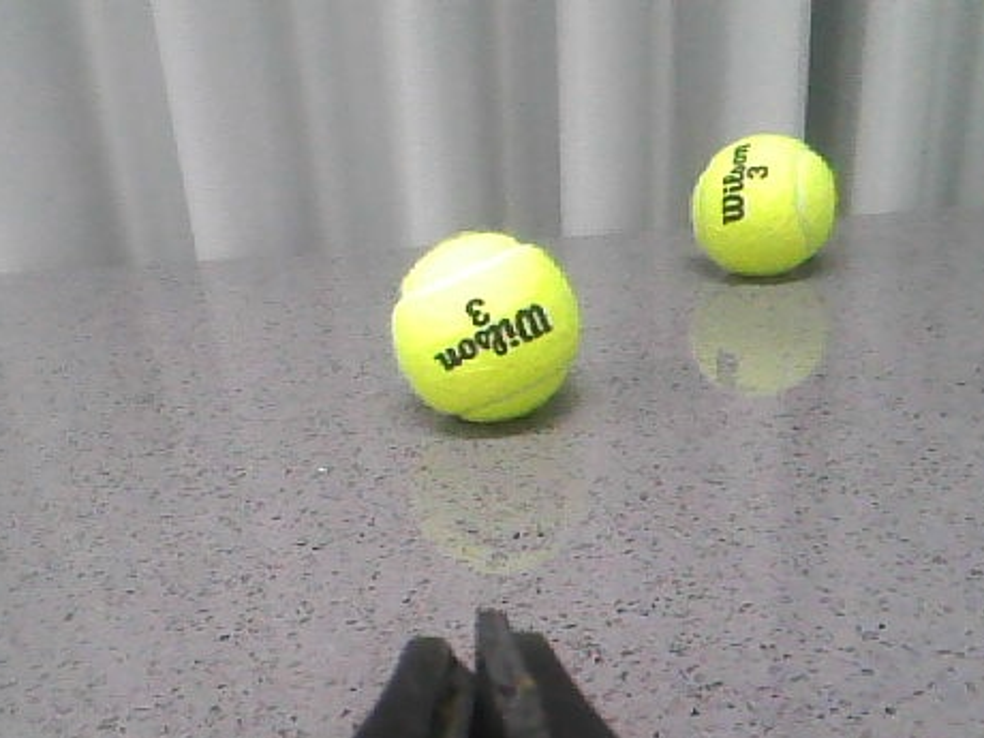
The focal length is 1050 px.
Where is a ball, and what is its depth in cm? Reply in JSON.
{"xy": [484, 326], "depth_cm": 35.8}
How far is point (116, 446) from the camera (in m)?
0.405
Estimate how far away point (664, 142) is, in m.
0.645
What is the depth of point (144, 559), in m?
0.320
